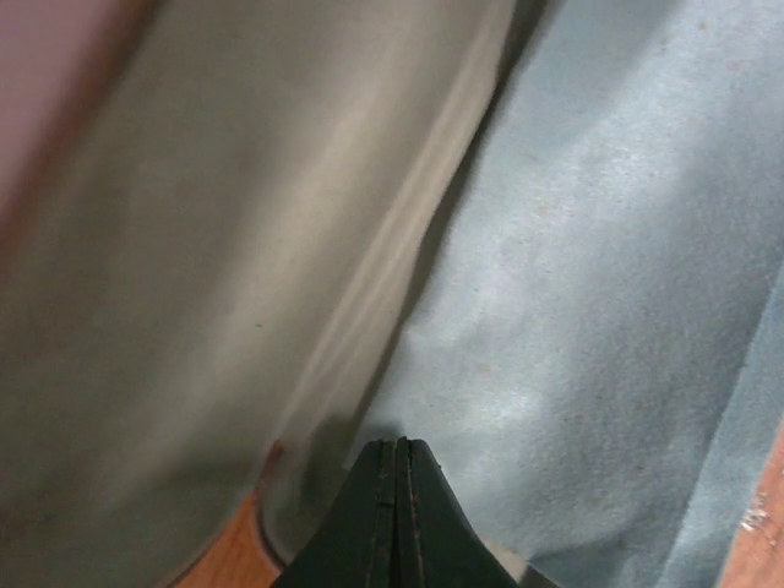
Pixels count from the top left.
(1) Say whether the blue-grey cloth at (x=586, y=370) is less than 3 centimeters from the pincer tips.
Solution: no
